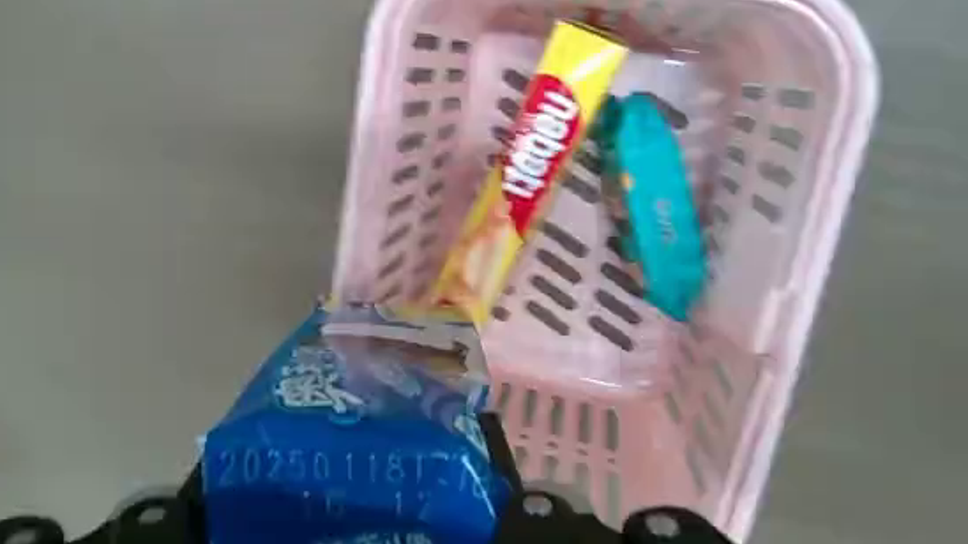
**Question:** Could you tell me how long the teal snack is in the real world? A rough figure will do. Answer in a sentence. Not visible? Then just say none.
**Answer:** It's 0.13 m long.

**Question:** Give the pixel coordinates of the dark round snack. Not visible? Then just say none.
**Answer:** none

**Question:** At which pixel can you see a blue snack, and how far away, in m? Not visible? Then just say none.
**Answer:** (354, 468), 0.12 m

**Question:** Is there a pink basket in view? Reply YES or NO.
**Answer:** YES

